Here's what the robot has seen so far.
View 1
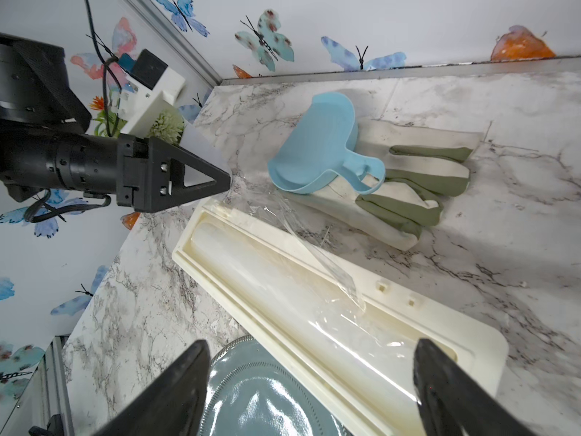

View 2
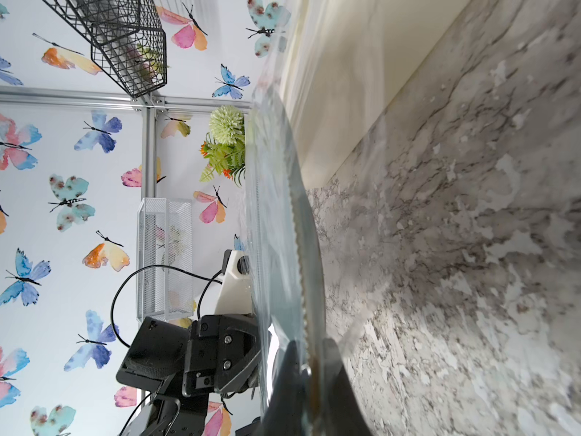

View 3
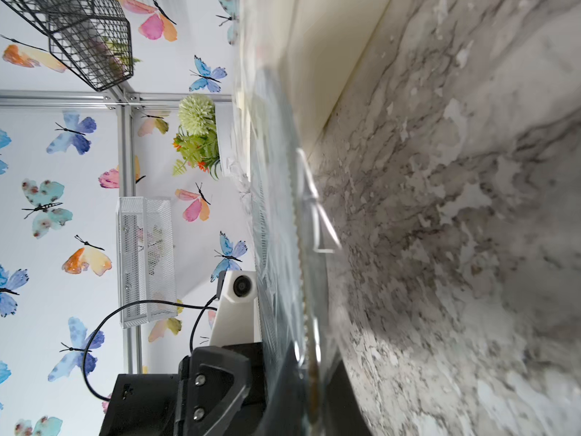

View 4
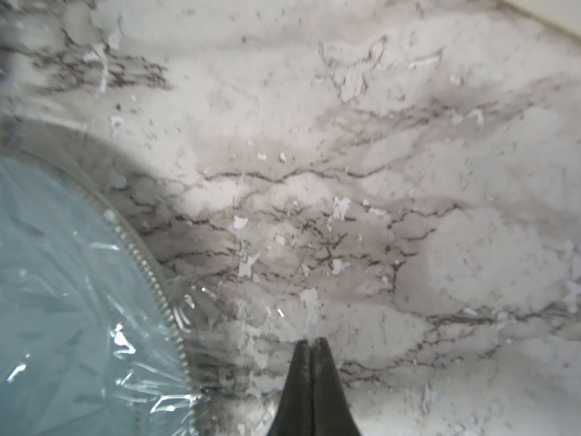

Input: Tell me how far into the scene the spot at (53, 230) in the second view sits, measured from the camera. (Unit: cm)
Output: 69.8 centimeters
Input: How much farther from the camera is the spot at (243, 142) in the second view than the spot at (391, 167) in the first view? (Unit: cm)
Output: 18.1 centimeters
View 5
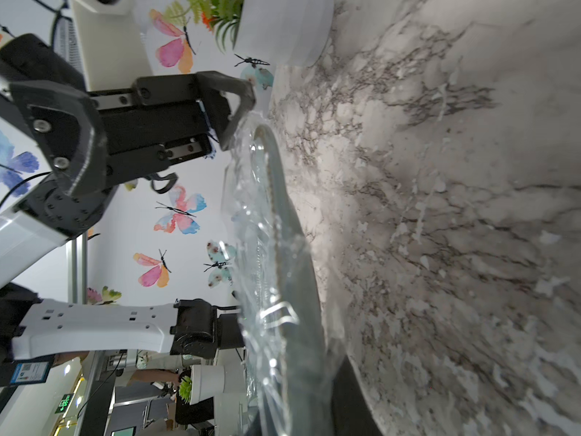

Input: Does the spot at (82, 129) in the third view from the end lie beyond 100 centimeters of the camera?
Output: no
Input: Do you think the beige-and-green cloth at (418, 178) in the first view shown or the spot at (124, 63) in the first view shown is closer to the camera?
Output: the beige-and-green cloth at (418, 178) in the first view shown
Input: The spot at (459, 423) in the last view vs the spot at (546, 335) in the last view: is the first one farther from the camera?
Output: yes
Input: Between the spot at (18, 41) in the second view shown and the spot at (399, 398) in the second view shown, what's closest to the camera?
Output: the spot at (399, 398) in the second view shown
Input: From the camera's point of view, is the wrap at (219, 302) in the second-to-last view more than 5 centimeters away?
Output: yes
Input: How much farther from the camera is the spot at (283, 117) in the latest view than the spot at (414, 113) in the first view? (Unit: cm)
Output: 19.6 centimeters
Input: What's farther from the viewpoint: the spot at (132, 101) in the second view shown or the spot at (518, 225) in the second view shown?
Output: the spot at (132, 101) in the second view shown
